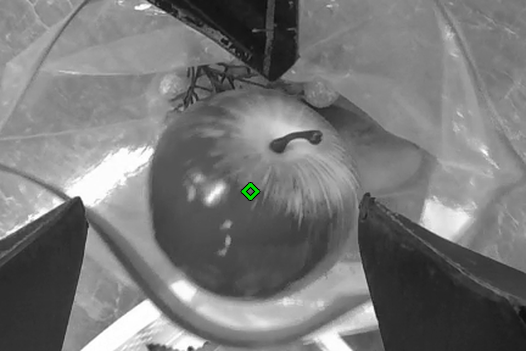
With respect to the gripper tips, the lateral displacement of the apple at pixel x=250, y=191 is 0.010 m right.
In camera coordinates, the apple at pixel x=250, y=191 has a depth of 0.164 m.
